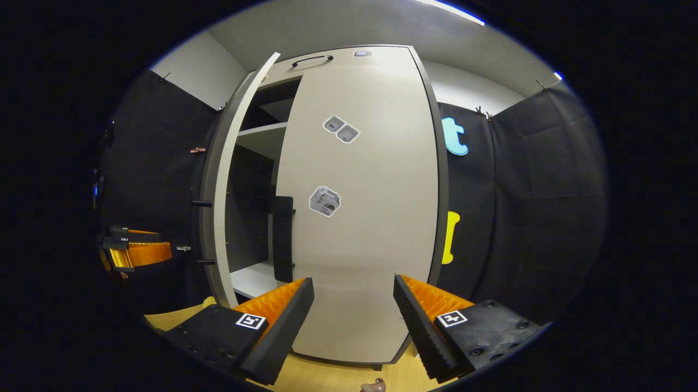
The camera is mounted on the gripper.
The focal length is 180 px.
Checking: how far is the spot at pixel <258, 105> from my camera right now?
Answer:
427 millimeters
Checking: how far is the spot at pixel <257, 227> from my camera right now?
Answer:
548 millimeters
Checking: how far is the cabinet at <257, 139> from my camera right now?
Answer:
395 millimeters
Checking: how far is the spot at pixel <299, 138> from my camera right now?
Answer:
263 millimeters
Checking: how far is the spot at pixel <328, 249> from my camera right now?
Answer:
248 millimeters
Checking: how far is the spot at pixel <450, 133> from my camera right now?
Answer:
852 millimeters
